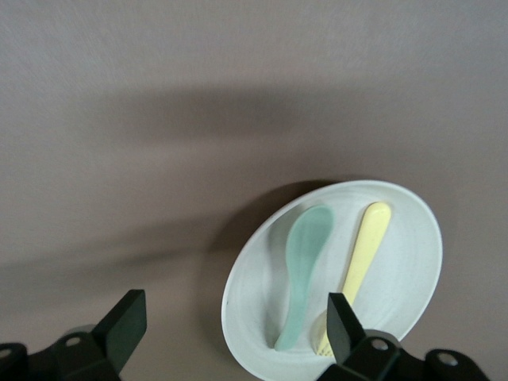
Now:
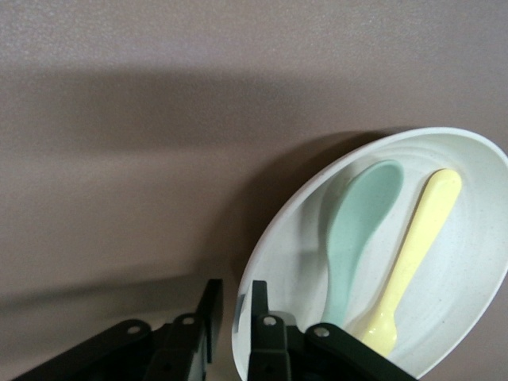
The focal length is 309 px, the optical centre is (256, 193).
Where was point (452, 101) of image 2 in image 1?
[379, 152]
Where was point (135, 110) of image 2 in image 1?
[152, 185]
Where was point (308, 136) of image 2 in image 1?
[267, 188]
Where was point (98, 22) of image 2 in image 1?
[128, 140]
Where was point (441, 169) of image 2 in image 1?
[374, 202]
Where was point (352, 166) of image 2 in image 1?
[298, 207]
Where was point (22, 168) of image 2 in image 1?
[89, 224]
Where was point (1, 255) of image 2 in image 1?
[79, 274]
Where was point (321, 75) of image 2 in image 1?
[272, 150]
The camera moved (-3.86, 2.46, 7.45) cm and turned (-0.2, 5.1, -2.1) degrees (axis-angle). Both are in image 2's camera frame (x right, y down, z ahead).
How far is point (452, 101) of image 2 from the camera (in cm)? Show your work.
Match in image 1: (379, 152)
Lens distortion: small
Corrected for the turn = (379, 152) rotated by (0.2, -5.1, 2.1) degrees = (350, 156)
Disparity in x = 350 − 452 = -102 px
Pixels from centre = 350 − 256 = 94 px
Depth = (focal length × move right − pixels from centre × move ahead) / disparity = (309 × (-3.86) − 94 × 7.45) / (-102) = (-1192.74 − 700.3) / (-102) = -1893.04 / (-102) = 18.6 cm
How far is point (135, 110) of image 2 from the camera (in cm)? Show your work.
Match in image 1: (152, 185)
Lens distortion: small
Corrected for the turn = (152, 185) rotated by (0.2, -5.1, 2.1) degrees = (121, 179)
Disparity in y = 179 − 110 = 69 px
Pixels from centre = 179 − 193 = -14 px
Depth = (focal length × move down − pixels from centre × move ahead) / disparity = (309 × 2.46 − (-14) × 7.45) / 69 = (760.14 − (-104.3)) / 69 = 864.44 / 69 = 12.5 cm
